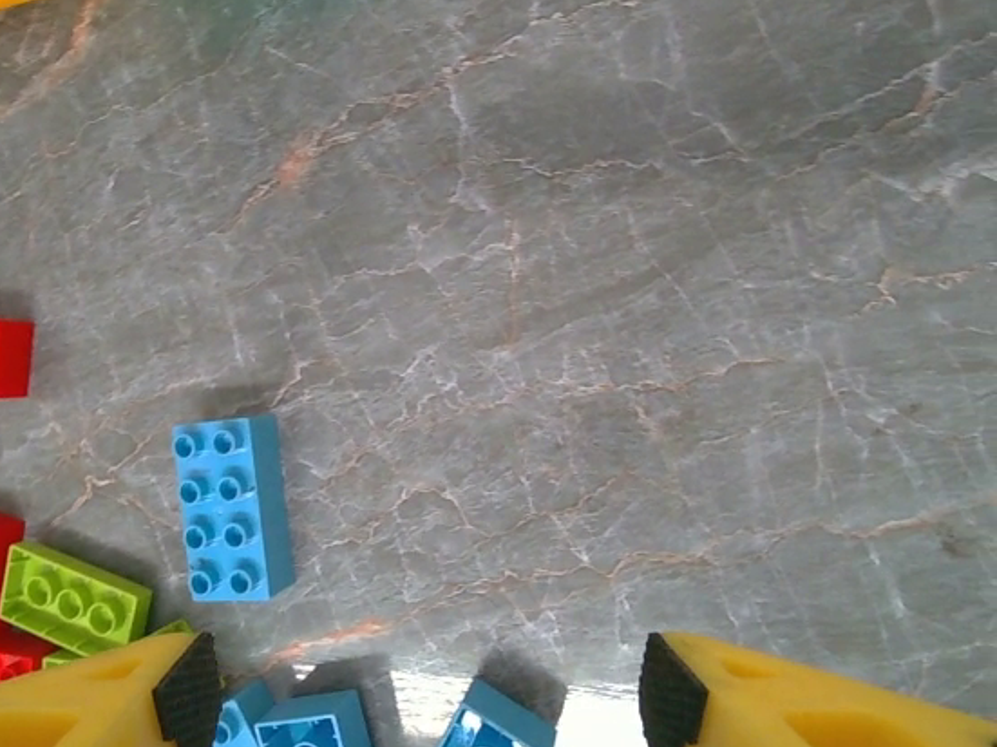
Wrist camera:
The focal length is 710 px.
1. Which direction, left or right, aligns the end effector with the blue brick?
Confirmed: left.
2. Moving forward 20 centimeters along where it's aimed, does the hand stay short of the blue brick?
no
